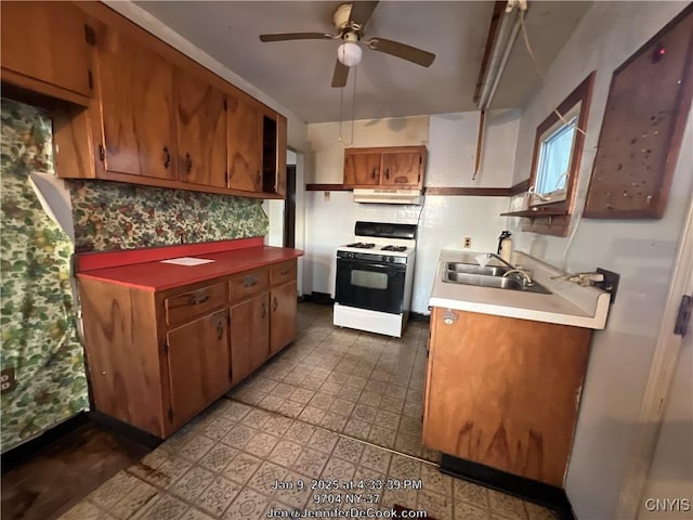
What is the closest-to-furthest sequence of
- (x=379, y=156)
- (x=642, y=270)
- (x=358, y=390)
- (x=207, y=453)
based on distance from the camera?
(x=642, y=270) → (x=207, y=453) → (x=358, y=390) → (x=379, y=156)

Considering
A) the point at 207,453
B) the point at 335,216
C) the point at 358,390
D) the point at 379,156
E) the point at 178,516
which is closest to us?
the point at 178,516

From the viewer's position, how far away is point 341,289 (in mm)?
3104

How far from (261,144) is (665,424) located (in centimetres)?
272

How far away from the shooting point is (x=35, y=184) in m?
1.31

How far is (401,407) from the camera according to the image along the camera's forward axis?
6.27ft

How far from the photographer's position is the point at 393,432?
5.53 feet

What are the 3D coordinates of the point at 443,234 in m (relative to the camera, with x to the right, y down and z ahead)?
(1.18, -0.31, 3.36)

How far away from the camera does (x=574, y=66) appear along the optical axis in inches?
64.6

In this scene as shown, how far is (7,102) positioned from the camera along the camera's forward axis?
4.03ft

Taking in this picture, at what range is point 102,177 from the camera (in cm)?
135

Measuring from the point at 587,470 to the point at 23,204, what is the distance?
2.70 m

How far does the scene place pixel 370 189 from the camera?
3.18 m

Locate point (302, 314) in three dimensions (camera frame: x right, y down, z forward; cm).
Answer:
(-57, 71, 359)

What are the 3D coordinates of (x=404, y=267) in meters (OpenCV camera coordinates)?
(0.60, 0.07, 2.84)

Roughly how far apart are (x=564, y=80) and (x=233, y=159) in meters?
2.34

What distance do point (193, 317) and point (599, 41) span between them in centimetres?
255

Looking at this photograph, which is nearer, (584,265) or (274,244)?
(584,265)

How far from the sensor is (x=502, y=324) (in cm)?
123

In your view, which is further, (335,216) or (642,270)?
(335,216)

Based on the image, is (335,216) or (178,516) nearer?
(178,516)

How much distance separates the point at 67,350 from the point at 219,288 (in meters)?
0.83

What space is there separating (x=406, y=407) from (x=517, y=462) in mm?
737
